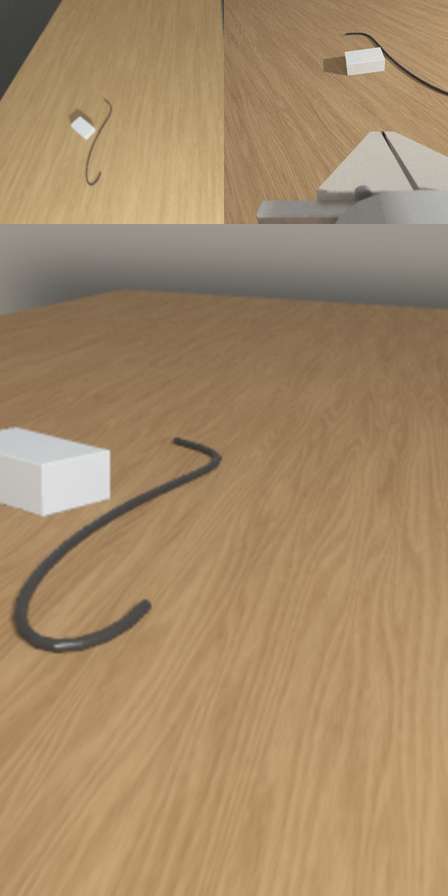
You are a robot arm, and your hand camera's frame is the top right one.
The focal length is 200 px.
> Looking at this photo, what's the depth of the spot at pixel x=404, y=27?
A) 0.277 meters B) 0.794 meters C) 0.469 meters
C) 0.469 meters
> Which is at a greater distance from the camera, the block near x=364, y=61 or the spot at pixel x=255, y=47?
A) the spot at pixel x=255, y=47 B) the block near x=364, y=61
A) the spot at pixel x=255, y=47
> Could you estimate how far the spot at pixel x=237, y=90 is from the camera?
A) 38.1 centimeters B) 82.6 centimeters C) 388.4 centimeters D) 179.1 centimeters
A) 38.1 centimeters
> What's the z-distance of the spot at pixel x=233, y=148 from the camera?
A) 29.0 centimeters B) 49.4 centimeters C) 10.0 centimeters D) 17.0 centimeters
A) 29.0 centimeters
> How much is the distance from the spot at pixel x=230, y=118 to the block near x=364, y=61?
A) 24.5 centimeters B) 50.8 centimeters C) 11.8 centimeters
A) 24.5 centimeters
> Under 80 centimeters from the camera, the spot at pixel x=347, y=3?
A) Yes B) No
A) Yes
